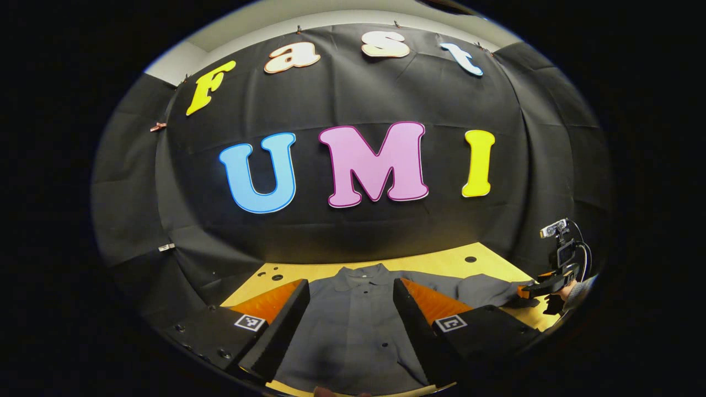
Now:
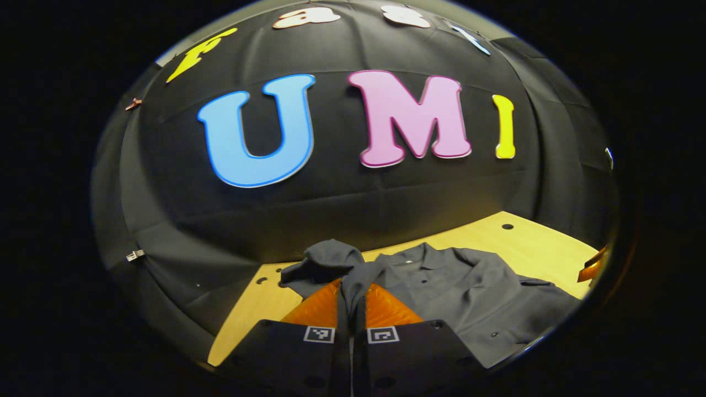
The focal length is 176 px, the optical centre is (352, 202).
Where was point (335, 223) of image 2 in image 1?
[313, 241]
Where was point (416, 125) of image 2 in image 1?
[373, 175]
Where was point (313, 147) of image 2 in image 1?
[295, 191]
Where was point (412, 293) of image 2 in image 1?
[352, 299]
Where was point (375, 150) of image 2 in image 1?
[338, 195]
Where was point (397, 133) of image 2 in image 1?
[356, 182]
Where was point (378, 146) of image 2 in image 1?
[340, 192]
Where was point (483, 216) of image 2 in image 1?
[454, 246]
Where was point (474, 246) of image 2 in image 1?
[426, 271]
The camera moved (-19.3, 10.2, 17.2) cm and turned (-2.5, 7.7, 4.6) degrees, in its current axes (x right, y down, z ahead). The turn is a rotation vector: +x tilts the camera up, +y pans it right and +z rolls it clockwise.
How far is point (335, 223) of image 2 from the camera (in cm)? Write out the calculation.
Match in image 1: (313, 241)
Lens distortion: too large to triangulate
Depth by eye ≈ 52.0 cm
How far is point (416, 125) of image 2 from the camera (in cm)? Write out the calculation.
Match in image 1: (373, 175)
Lens distortion: too large to triangulate
Depth by eye ≈ 42.2 cm
